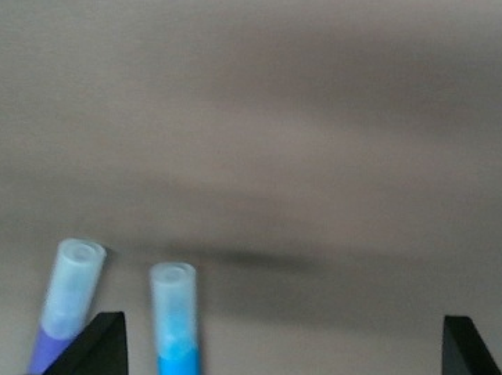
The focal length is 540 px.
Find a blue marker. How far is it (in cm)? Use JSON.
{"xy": [174, 280], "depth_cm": 20.0}
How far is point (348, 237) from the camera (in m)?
0.200
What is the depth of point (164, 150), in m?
0.187
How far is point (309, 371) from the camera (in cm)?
22.2
